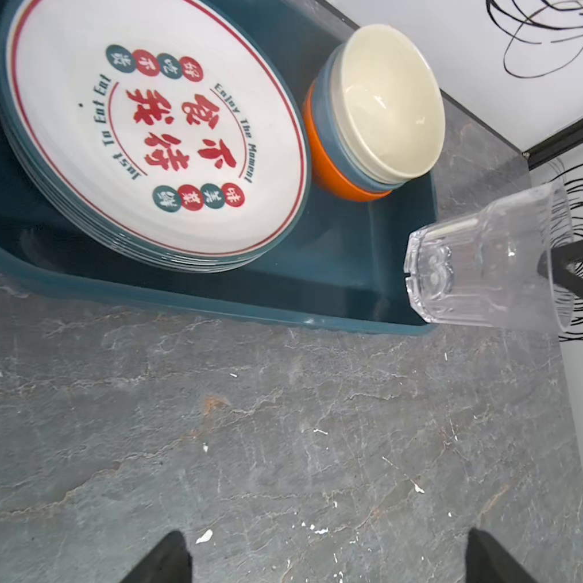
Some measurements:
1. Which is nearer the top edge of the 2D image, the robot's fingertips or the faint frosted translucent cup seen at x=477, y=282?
the faint frosted translucent cup seen at x=477, y=282
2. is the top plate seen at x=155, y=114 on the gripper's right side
no
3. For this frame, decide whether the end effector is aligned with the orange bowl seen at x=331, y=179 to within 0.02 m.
no
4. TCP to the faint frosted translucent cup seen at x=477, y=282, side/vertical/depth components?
0.10 m to the right, 0.00 m up and 0.17 m forward
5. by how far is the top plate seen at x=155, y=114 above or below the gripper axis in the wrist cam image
0.09 m up
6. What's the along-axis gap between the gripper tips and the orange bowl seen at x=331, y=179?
0.29 m
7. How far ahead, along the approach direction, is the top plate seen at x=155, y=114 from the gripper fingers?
0.24 m
